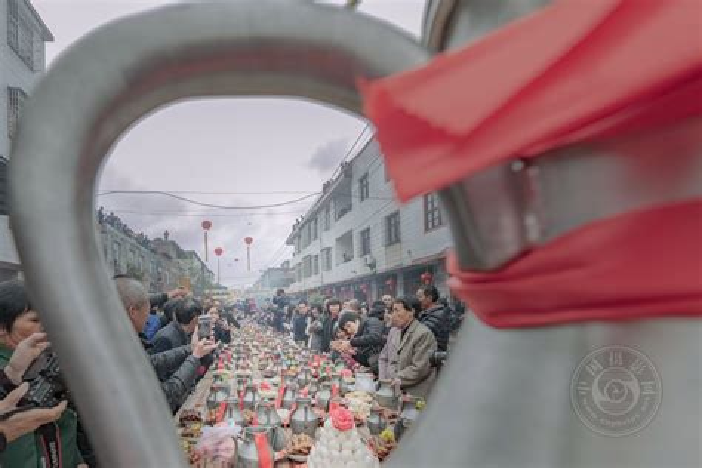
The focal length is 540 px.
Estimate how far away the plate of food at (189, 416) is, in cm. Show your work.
Edge pixels: (178, 417), (202, 415)
Physical size ≈ 7.9 cm
Apparent size = √((202 − 178)² + (417 − 415)²) = 24 px
Distance = focal length × physical size ÷ apparent size = 540 × 7.9 ÷ 24 = 177.8 cm
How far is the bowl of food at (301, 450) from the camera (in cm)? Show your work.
Edge pixels: (304, 433), (293, 462)
Physical size ≈ 7.0 cm
Apparent size = √((304 − 293)² + (462 − 433)²) = 31 px
Distance = focal length × physical size ÷ apparent size = 540 × 7.0 ÷ 31 = 121.9 cm
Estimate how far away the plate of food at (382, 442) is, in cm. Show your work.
Edge pixels: (371, 435), (382, 461)
Physical size ≈ 6.7 cm
Apparent size = √((382 − 371)² + (461 − 435)²) = 28 px
Distance = focal length × physical size ÷ apparent size = 540 × 6.7 ÷ 28 = 129.2 cm
